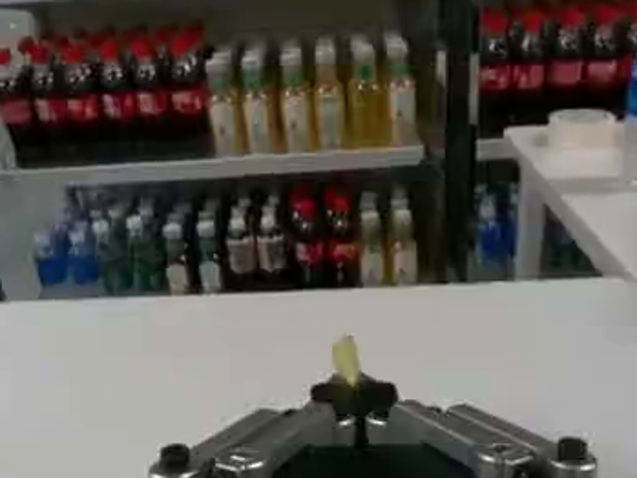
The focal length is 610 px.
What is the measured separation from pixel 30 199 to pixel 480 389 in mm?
1361

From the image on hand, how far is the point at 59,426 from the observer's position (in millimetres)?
411

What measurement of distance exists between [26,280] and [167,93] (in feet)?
1.820

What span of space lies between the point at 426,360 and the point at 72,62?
1.074 m

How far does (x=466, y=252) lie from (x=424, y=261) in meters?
0.144

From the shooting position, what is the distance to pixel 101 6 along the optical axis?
4.796 ft

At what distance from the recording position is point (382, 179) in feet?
4.777

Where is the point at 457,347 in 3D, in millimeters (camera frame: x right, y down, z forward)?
(107, 83, 457)

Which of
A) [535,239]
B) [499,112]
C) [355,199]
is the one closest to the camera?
[535,239]

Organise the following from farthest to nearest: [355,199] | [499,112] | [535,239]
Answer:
1. [355,199]
2. [499,112]
3. [535,239]

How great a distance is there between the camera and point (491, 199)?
4.369 feet

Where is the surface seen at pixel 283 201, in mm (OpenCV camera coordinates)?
(-79, -85, 1416)

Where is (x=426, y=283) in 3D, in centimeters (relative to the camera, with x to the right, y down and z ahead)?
(23.8, 9.9, 132.0)

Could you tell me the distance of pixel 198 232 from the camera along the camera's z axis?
4.388 ft

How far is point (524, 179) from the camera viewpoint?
107.2 centimetres

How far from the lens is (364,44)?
121.9 cm

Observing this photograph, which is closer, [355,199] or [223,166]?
[223,166]

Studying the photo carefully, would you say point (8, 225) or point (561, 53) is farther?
point (8, 225)

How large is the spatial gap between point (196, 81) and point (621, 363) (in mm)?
1018

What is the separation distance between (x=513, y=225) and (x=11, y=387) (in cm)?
107.3

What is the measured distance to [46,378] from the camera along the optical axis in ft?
1.522

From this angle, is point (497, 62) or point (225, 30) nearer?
point (497, 62)

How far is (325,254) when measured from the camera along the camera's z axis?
1.315 metres
